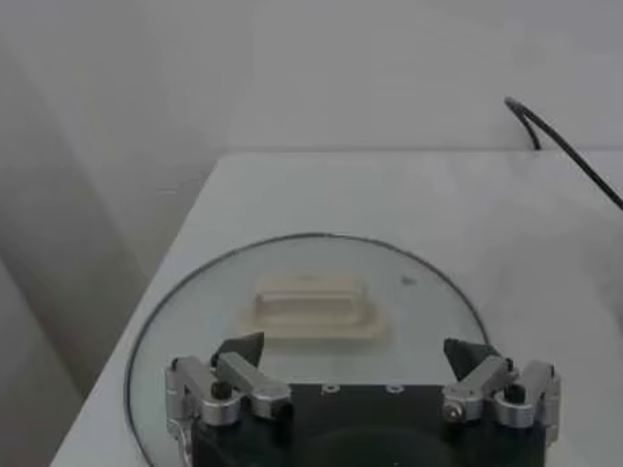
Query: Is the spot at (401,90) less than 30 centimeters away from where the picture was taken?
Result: No.
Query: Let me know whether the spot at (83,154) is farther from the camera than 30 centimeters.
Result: Yes.
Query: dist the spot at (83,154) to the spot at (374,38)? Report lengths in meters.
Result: Straight line: 0.435 meters.
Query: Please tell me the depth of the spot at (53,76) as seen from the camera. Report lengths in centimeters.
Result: Maybe 58.7 centimeters.
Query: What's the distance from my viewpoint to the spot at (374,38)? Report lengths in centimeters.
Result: Looks like 53.8 centimeters.
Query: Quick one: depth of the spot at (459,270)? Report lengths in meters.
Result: Approximately 0.410 meters.
